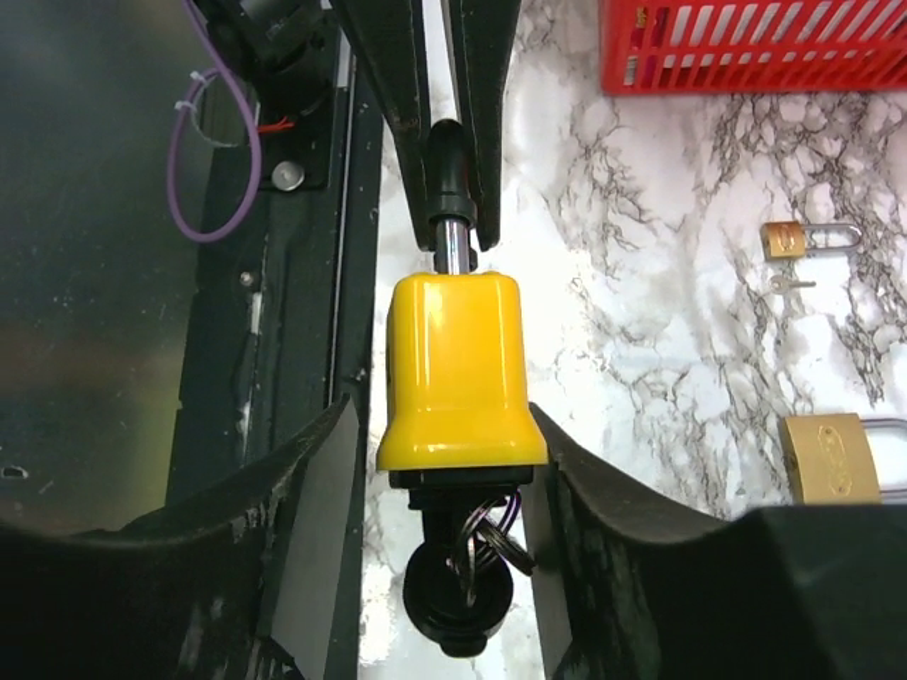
| gripper approach distance the key at 780,284 | 0.232 meters |
| sideways move to the key at 780,284 | 0.262 meters right |
